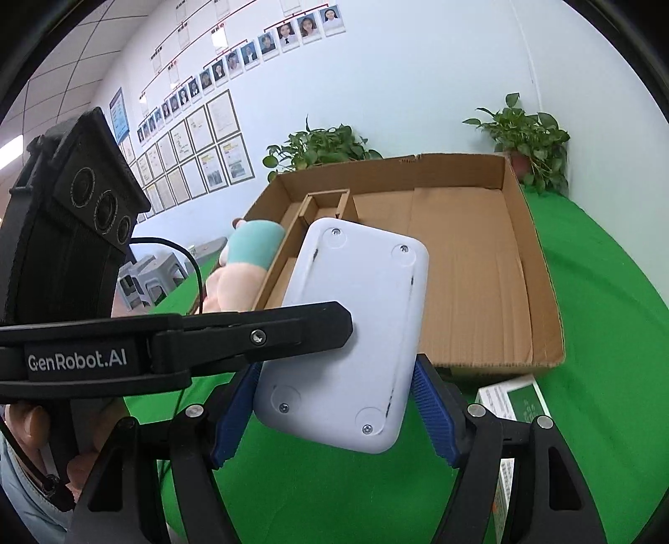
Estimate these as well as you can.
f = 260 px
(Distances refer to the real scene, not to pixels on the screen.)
The distance separating the point at (157,249) and the point at (452,434) is roughly 3357 millimeters.
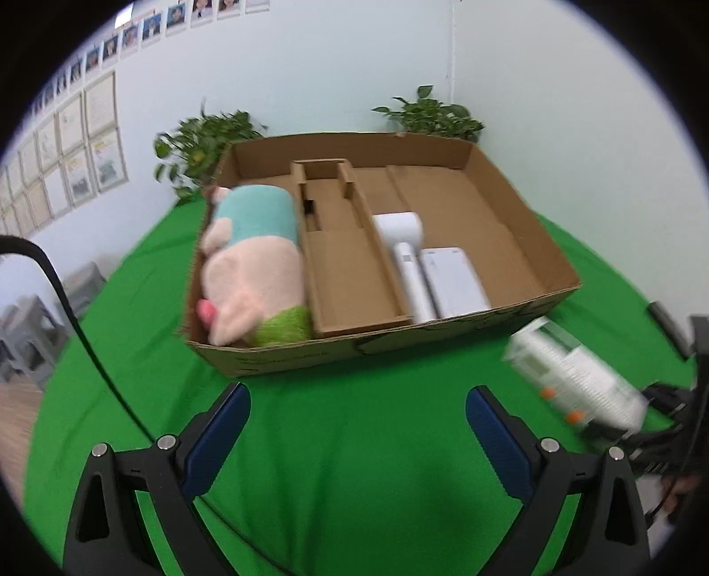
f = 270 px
The distance separating the point at (372,332) and the point at (316,250) is roughly 118 millimeters.
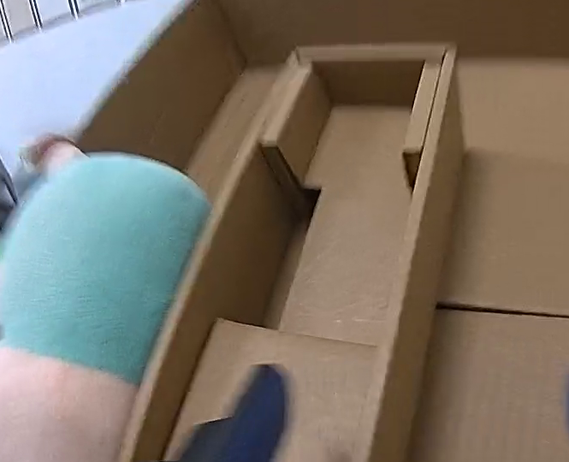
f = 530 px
The distance separating the point at (27,363) and the point at (121,328) is roughly 34 millimeters.
